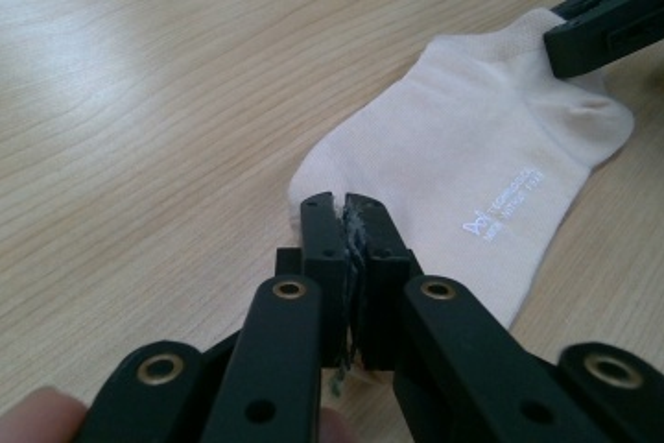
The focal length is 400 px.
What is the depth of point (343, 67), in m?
0.199
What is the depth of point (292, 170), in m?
0.161
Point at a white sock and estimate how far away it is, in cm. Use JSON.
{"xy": [473, 148], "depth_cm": 17.2}
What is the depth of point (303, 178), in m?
0.135
